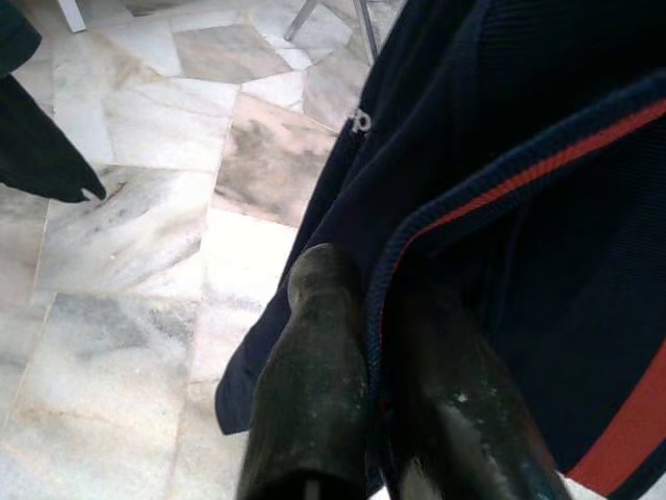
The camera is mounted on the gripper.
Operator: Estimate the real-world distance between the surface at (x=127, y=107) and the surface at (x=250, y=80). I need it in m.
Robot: About 0.321 metres apart.
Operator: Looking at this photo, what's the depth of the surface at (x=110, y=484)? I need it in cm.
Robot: Depth: 66.3 centimetres.
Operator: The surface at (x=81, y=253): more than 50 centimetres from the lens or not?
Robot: Yes
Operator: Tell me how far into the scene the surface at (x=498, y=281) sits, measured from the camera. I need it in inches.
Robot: It's roughly 3.6 inches from the lens.
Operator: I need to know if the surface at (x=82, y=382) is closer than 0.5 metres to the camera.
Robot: No
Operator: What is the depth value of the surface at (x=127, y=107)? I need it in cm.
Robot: Close to 104.4 centimetres.
